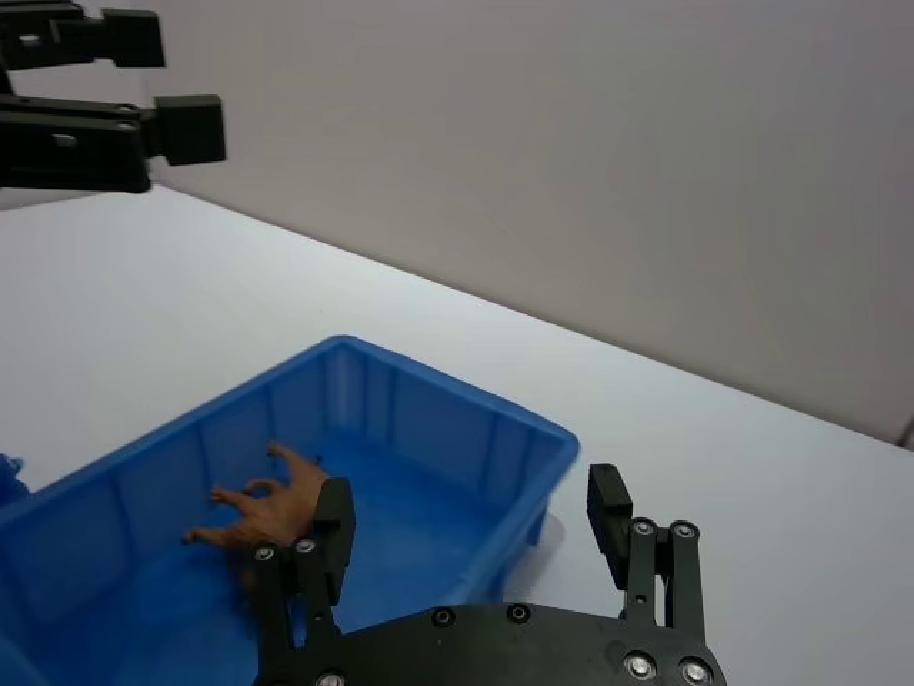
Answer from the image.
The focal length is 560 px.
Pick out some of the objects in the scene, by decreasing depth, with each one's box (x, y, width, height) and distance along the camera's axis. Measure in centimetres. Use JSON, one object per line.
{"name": "blue plastic bin", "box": [0, 337, 578, 349], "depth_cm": 36.8}
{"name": "brown toy animal", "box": [183, 442, 144, 107], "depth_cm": 29.9}

